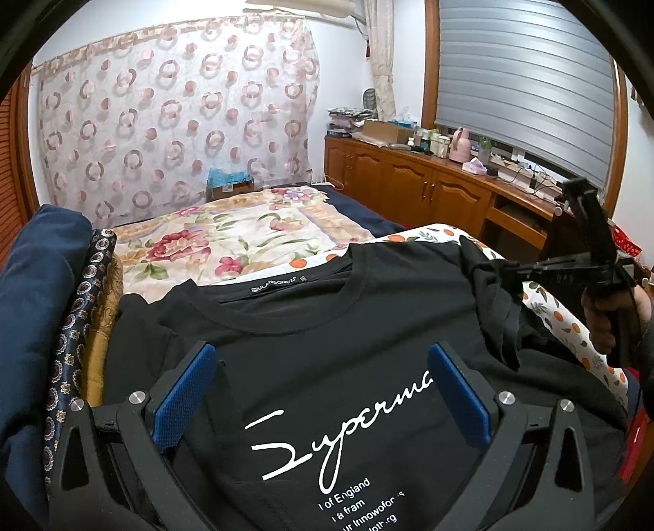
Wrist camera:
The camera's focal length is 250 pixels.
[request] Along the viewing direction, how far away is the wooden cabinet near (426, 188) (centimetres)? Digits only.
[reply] 129.8
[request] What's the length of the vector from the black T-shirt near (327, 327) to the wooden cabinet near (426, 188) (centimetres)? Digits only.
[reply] 135.3
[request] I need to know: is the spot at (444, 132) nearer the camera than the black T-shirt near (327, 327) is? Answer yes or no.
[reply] no
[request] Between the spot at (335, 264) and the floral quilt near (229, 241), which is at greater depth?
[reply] floral quilt near (229, 241)
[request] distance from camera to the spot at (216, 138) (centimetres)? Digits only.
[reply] 148.1
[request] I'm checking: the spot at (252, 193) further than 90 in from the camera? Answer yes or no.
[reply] no
